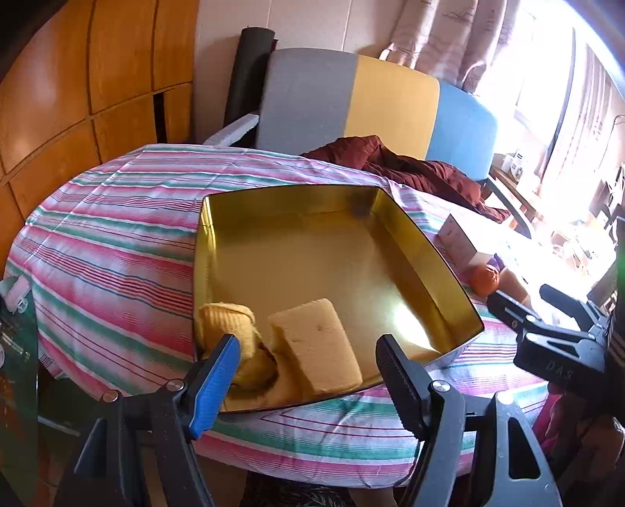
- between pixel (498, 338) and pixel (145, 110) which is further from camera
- Pixel (145, 110).
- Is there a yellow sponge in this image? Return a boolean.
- True
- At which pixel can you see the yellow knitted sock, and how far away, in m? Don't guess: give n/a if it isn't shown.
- (231, 324), 0.16 m
